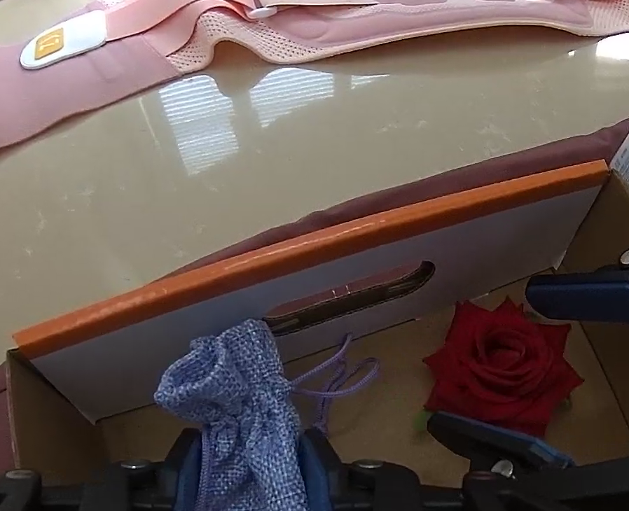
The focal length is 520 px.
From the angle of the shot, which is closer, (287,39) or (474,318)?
(474,318)

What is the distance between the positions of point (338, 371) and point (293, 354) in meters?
0.020

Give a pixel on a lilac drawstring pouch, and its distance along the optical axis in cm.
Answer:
[250, 402], 14.2 cm

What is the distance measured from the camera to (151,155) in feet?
0.923

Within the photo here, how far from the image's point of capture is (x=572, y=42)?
339 millimetres

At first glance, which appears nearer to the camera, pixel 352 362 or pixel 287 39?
pixel 352 362

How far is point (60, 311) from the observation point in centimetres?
23.3

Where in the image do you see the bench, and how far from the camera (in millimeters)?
(117,178), 274 millimeters

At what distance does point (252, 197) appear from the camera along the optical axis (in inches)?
10.42

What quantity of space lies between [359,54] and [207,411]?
26.0 cm

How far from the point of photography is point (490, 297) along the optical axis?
0.226 meters

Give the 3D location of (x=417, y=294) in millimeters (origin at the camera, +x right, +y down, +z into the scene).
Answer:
(40, 15, 202)

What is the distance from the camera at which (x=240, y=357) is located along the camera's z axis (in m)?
0.145

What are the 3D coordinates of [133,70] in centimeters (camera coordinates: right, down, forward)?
(-11.6, -12.5, 31.8)

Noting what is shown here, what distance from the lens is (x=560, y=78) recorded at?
1.038ft

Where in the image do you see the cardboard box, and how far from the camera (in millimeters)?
(404, 262), 179 millimeters

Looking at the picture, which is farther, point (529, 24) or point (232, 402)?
point (529, 24)

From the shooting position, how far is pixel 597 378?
206mm

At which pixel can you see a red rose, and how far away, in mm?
(502, 367), 179 mm

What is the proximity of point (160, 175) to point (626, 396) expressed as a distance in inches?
10.08

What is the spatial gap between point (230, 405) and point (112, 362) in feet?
0.163
